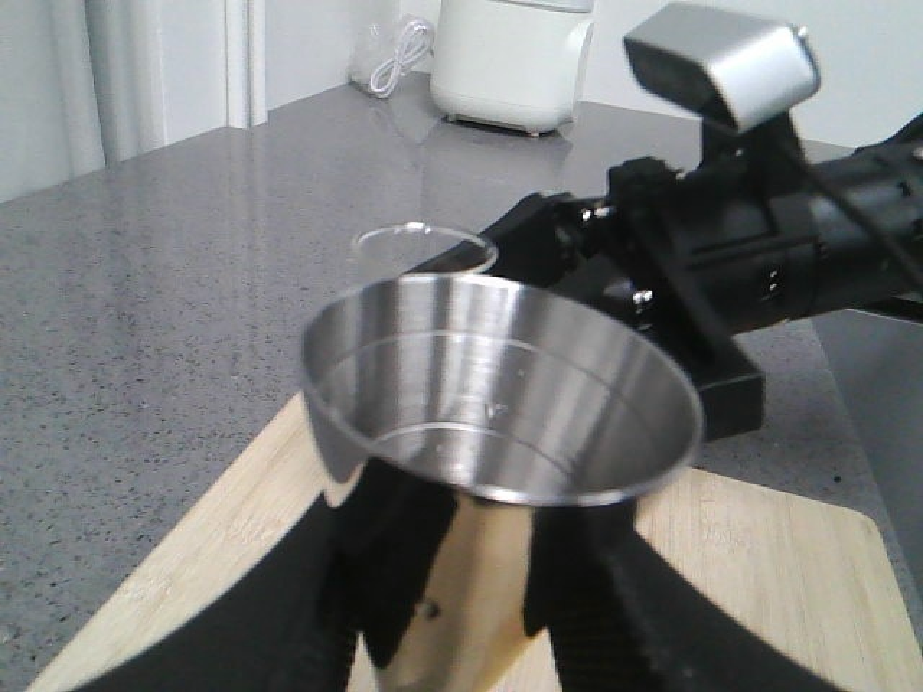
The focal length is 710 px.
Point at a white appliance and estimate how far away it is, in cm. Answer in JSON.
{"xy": [508, 56], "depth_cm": 92.8}
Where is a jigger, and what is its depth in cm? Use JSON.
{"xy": [482, 404], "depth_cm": 10.7}
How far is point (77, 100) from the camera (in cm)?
61.5
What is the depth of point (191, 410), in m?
0.36
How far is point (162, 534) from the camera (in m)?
0.29
